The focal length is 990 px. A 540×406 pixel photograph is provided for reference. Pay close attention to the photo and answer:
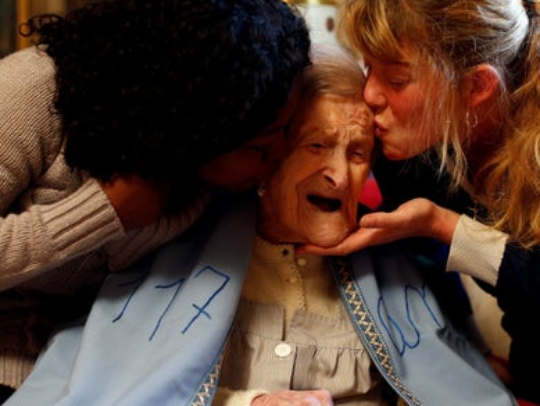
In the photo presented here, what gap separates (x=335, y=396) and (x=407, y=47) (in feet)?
1.95

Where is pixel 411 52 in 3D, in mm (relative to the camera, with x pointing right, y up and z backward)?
(236, 251, -1634)

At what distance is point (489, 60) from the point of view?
1622 mm

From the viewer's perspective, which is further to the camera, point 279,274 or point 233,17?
point 279,274

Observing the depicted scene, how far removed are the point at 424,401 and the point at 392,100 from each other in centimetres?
51

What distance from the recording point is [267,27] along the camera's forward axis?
58.4 inches

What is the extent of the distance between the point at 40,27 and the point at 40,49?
0.04 metres

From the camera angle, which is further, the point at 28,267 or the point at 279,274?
the point at 279,274

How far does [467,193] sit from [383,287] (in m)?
0.24

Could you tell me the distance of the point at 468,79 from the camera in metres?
1.63

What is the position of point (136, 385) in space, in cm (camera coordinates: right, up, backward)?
(-20, -27, -149)

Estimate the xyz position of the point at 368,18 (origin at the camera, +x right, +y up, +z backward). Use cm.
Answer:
(17, 32, -169)

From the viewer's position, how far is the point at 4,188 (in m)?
1.49

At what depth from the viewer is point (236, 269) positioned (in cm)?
164

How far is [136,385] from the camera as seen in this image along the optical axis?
1.49 meters

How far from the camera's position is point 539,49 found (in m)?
1.66

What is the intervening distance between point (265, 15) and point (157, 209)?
34 cm

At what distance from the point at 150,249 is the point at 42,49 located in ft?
1.22

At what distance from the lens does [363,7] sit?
171cm

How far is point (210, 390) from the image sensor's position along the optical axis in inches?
60.3
